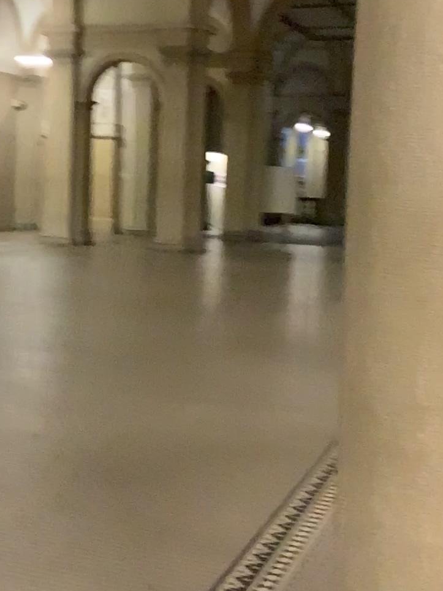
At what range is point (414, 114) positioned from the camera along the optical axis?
199cm

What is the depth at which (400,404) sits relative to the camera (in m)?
2.06

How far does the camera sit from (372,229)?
2.06 m

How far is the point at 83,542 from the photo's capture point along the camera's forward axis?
3.91 meters

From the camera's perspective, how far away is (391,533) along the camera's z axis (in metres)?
2.10
